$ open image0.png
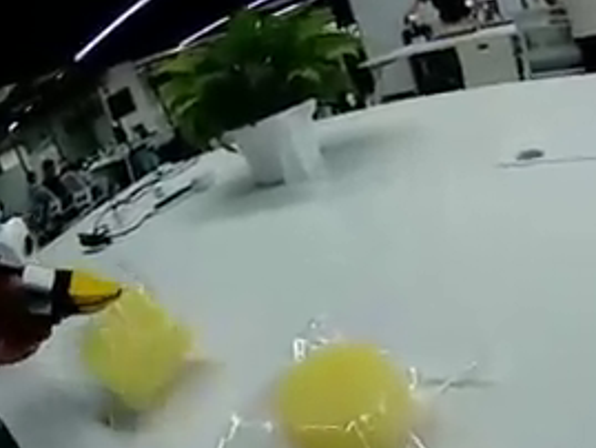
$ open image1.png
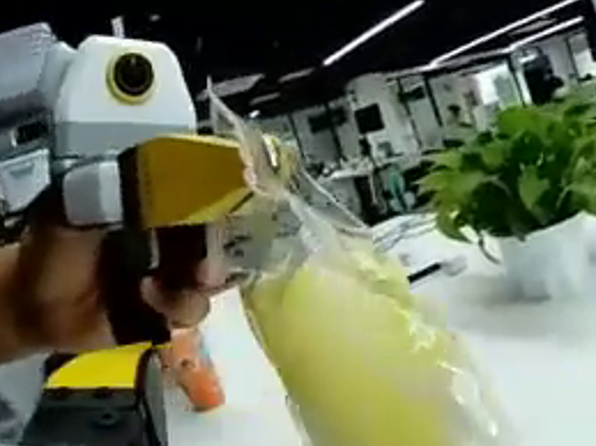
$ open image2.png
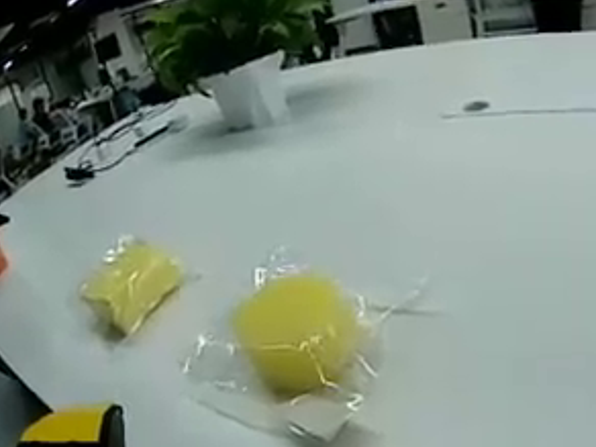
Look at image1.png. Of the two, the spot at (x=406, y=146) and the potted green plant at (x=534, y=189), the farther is the spot at (x=406, y=146).
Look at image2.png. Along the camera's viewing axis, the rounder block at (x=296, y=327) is twenty-six centimetres out.
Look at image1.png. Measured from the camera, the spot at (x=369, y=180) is five hundred fifty centimetres away.
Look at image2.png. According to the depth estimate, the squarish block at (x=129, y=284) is thirty-eight centimetres from the camera.
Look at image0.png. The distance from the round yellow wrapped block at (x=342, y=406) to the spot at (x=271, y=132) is sixty-three centimetres.
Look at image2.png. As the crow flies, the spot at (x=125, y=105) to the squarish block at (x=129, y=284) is five hundred twenty-three centimetres.
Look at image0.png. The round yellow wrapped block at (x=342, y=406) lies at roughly twenty-four centimetres from the camera.
